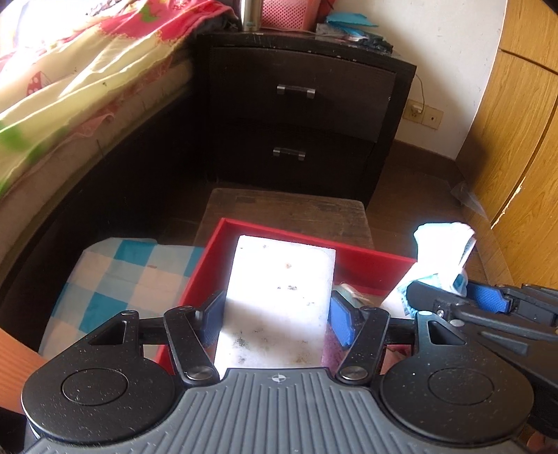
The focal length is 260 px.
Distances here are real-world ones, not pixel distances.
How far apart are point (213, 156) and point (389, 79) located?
1.719ft

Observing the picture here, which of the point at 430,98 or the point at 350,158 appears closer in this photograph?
the point at 350,158

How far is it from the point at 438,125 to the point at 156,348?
1.15 meters

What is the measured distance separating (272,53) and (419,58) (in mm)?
611

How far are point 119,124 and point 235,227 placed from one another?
31.0 cm

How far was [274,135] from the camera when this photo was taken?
0.65 m

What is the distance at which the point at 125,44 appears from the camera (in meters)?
0.37

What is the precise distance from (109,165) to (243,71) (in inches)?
14.79

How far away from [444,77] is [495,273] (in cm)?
72.6

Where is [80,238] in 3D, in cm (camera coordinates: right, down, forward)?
(-30.2, 0.2, 31.6)

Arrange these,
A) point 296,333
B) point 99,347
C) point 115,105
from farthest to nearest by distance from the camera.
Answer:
point 115,105
point 296,333
point 99,347

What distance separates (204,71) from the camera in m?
0.54

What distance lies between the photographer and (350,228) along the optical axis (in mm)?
398

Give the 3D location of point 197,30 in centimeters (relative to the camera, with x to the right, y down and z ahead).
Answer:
(-19.1, -49.0, 45.5)

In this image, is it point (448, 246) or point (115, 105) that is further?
point (115, 105)

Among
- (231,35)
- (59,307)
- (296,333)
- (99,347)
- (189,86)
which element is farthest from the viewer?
(189,86)

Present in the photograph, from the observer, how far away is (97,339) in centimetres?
6.9

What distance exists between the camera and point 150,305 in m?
0.27

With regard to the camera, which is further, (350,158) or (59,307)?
(350,158)

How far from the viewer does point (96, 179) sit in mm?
342

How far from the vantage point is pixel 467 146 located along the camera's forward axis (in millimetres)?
822

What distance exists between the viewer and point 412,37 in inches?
24.88

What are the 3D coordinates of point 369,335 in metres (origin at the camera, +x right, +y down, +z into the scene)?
(0.030, 0.032, 0.077)
